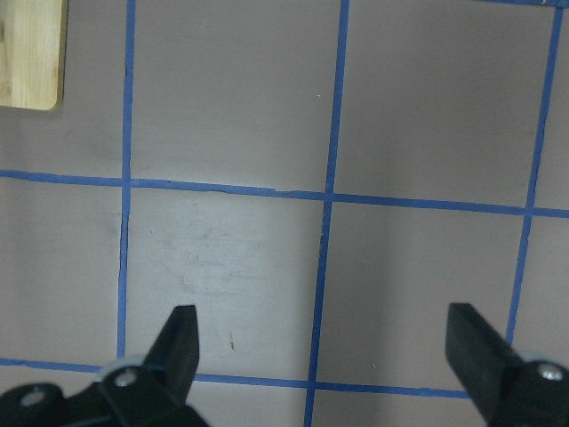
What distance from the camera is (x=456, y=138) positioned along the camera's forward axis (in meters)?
0.482

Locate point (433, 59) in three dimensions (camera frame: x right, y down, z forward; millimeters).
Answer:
(160, -172, 469)

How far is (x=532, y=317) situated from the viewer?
515mm

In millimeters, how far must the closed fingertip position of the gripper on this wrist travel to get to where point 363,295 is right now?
363

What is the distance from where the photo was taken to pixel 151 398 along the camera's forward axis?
0.298 feet

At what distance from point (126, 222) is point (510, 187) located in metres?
0.457

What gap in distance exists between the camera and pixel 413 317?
0.513 metres

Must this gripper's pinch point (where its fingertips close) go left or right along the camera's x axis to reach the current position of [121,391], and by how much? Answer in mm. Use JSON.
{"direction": "left", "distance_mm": 50}

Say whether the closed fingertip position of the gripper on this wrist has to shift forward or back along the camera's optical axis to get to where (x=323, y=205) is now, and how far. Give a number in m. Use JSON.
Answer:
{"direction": "forward", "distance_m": 0.333}

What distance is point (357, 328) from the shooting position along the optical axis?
0.515 m

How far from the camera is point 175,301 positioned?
50.9cm

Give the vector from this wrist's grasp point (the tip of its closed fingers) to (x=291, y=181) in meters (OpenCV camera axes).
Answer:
(-0.012, -0.075, 0.329)

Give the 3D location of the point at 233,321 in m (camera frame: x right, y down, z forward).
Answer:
(-0.072, 0.135, 0.513)

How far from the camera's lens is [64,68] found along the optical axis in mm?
469

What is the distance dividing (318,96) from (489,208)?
0.242m

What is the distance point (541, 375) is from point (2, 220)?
568mm

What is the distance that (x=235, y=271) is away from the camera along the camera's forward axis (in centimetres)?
50.4

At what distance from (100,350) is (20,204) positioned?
7.99 inches

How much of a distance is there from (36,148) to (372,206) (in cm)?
40.0

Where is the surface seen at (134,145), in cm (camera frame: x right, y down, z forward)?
(-18.2, -7.7, 48.2)

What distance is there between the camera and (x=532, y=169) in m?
0.488

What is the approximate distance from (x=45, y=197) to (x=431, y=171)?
0.456 m
